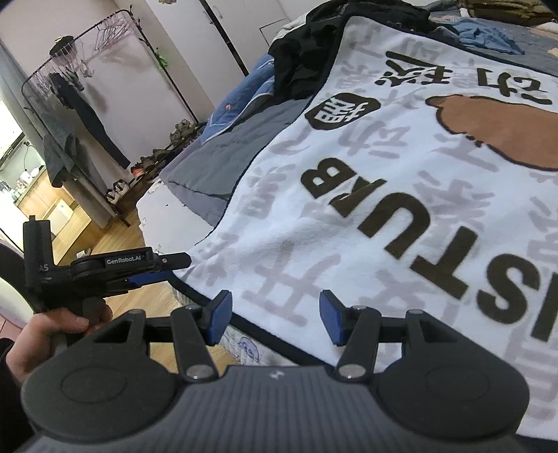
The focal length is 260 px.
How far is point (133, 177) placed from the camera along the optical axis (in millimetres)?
1734

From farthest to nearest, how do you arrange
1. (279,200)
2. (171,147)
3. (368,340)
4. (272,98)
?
(171,147), (272,98), (279,200), (368,340)

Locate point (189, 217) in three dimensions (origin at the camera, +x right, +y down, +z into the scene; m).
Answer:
(-0.148, -0.027, 0.425)

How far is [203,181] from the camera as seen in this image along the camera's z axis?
0.444 metres

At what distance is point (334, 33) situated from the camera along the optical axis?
39.8cm

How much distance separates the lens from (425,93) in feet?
0.990

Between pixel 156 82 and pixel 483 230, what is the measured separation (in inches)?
92.18

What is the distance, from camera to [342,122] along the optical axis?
33.7 cm

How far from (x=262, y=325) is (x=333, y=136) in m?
0.238

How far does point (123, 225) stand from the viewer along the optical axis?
177.3 cm

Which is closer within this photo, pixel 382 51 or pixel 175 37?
pixel 382 51

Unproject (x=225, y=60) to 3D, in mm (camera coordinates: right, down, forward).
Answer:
(-395, -1347, 1659)

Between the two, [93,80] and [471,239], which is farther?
[93,80]

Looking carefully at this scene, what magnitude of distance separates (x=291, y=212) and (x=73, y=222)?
10.283 ft

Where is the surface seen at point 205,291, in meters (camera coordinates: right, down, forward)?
(-0.079, 0.063, 0.275)

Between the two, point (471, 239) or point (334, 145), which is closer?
point (471, 239)

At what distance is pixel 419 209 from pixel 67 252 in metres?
2.601

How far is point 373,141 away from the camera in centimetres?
28.1

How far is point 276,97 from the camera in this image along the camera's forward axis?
520mm

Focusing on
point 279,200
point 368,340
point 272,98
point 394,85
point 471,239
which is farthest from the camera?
point 272,98

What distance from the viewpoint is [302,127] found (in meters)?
0.363

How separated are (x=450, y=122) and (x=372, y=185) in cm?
15.0

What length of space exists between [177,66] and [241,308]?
79.00 inches
